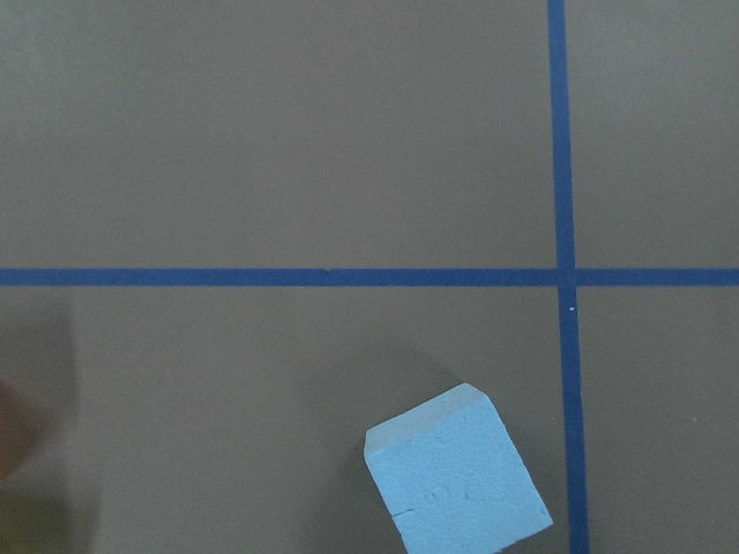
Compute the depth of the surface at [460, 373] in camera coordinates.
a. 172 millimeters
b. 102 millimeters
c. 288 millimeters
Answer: c
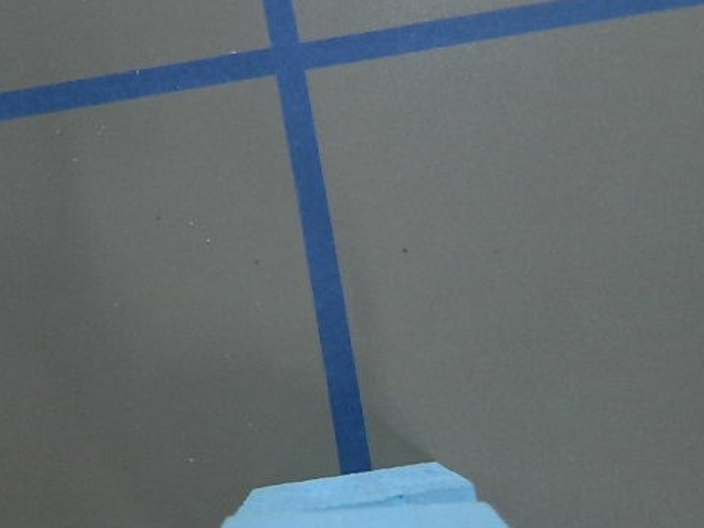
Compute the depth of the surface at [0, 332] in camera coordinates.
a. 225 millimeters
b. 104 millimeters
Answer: a
